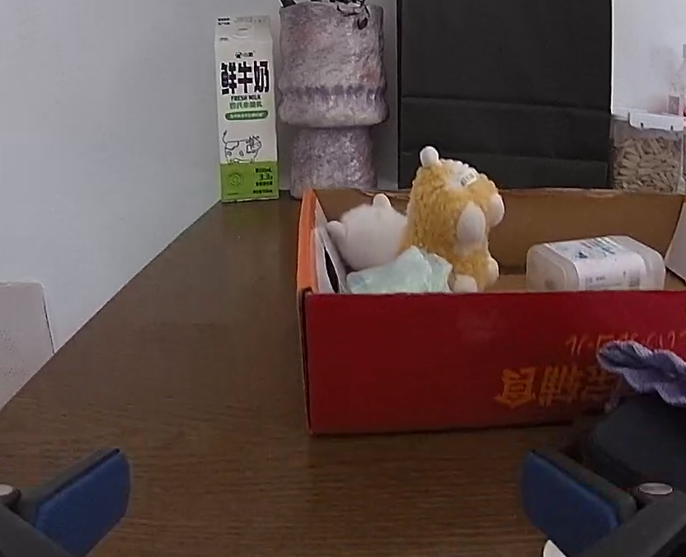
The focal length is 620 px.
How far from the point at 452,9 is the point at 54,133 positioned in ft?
1.99

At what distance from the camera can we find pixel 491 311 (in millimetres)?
257

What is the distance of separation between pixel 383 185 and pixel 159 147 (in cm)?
33.0

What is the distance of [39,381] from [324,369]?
0.19m

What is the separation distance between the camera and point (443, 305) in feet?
0.84

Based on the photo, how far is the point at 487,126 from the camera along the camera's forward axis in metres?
0.70

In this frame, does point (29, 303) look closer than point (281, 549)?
No

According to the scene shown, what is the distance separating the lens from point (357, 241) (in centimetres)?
43.7

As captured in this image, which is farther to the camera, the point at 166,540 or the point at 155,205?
the point at 155,205

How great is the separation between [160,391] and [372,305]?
14.2cm

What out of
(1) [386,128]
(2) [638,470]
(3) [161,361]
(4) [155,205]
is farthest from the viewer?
(4) [155,205]

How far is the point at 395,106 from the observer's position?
2.476 feet

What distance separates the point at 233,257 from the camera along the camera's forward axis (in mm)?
551

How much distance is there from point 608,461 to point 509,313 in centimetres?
8.0

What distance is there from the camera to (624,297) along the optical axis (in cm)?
25.7

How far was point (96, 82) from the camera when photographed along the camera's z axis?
0.83 metres

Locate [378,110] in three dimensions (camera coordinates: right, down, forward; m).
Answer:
(0.042, -0.201, 0.720)

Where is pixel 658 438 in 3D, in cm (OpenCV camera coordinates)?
(11.6, 5.8, 20.0)

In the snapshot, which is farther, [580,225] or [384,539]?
[580,225]

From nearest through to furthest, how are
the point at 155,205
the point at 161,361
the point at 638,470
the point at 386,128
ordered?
the point at 638,470
the point at 161,361
the point at 386,128
the point at 155,205

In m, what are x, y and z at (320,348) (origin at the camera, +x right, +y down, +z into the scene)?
(-0.010, 0.030, 0.262)

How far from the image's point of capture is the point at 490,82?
2.246 ft

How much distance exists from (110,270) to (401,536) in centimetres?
81.4
